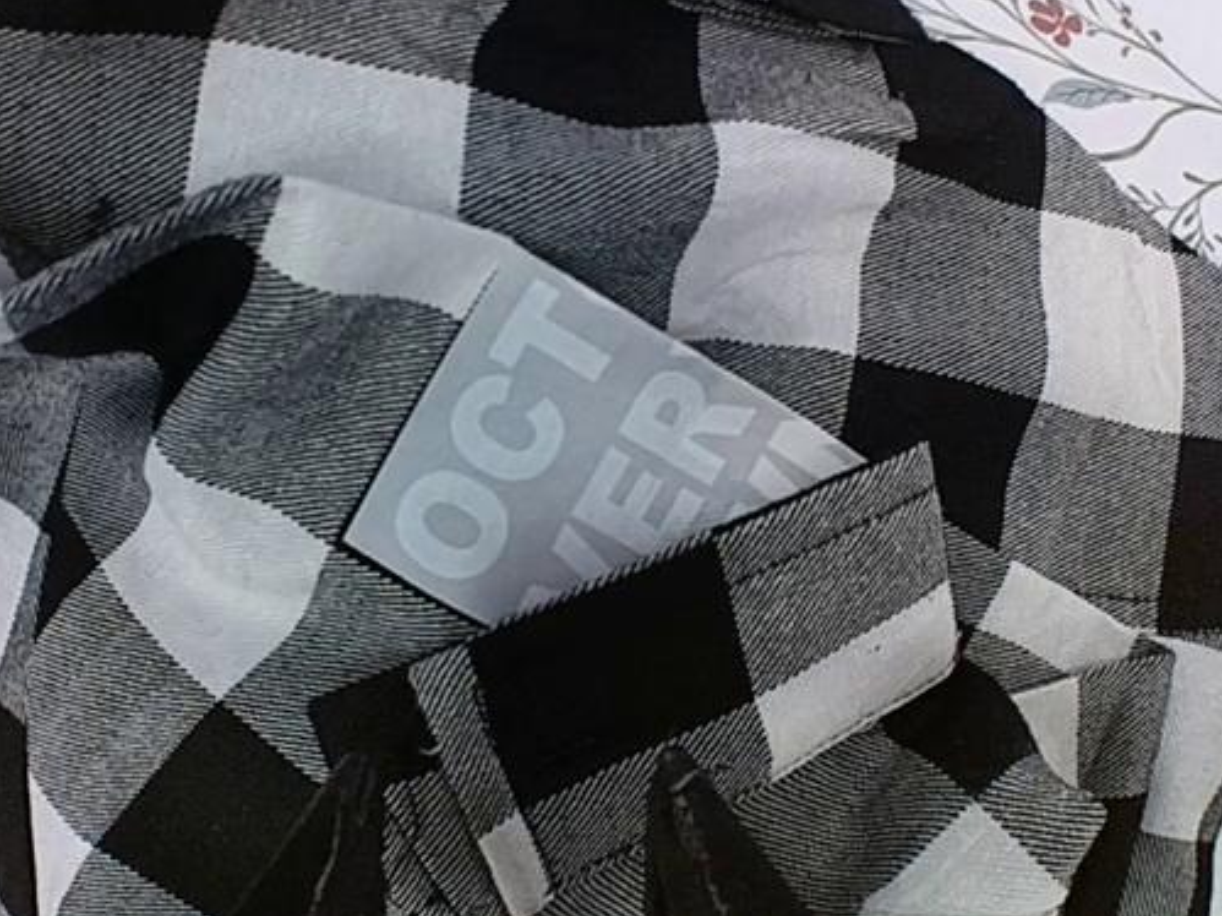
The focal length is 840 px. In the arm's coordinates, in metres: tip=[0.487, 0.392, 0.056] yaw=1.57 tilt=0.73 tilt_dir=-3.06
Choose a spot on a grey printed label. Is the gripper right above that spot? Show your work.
Grey printed label: pixel (571, 449)
Where the gripper would land: (520, 761)
Error right in the image ≈ 0.009 m
Error up in the image ≈ 0.044 m
Image right, in the arm's axes = (cos(yaw), sin(yaw)) = (cos(1.57), sin(1.57)) = (0.001, 1.000)
Image up, in the arm's axes = (-sin(yaw), cos(yaw)) = (-1.000, 0.001)
Move = error right * image right + error up * image up = 0.009 * (0.001, 1.000) + 0.044 * (-1.000, 0.001) = (-0.044, 0.009) m
Goal = tip + move = (0.487, 0.392) + (-0.044, 0.009) = (0.443, 0.401) m
Length of the move = sqrt((-0.044)^2 + 0.009^2) = 0.045 m
Lined up (within 0.02 m)? 0.045 >= 0.02, so no
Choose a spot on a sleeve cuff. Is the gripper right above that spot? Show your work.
Sleeve cuff: pixel (792, 633)
Where the gripper would land: (520, 761)
Error right in the image ≈ 0.041 m
Error up in the image ≈ 0.016 m
Image right, in the arm's axes = (cos(yaw), sin(yaw)) = (cos(1.57), sin(1.57)) = (0.001, 1.000)
Image up, in the arm's axes = (-sin(yaw), cos(yaw)) = (-1.000, 0.001)
Move = error right * image right + error up * image up = 0.041 * (0.001, 1.000) + 0.016 * (-1.000, 0.001) = (-0.016, 0.041) m
Goal = tip + move = (0.487, 0.392) + (-0.016, 0.041) = (0.471, 0.433) m
Length of the move = sqrt((-0.016)^2 + 0.041^2) = 0.044 m
Lined up (within 0.02 m)? 0.044 >= 0.02, so no
